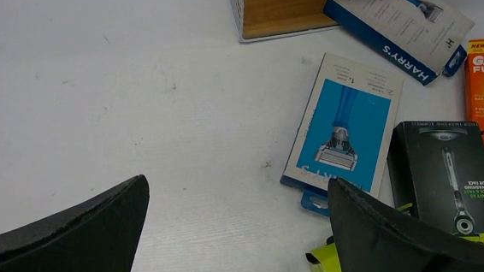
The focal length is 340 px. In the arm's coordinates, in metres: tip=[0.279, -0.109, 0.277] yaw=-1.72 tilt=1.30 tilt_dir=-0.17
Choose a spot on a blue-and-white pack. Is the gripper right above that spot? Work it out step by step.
Blue-and-white pack: pixel (342, 140)
Spot straight below the gripper: (236, 250)
Gap right in the image ~ 0.127 m
Gap up in the image ~ 0.126 m
Image right, in the arm's axes = (cos(yaw), sin(yaw)) = (cos(-1.72), sin(-1.72)) = (-0.149, -0.989)
Image up, in the arm's axes = (-sin(yaw), cos(yaw)) = (0.989, -0.149)
Move = gap right * image right + gap up * image up = 0.127 * (-0.149, -0.989) + 0.126 * (0.989, -0.149) = (0.106, -0.144) m
Target = tip + move = (0.279, -0.109) + (0.106, -0.144) = (0.385, -0.253) m
Distance to move = sqrt(0.106**2 + (-0.144)**2) = 0.179 m
Lined up (within 0.02 m)? 0.179 >= 0.02, so no
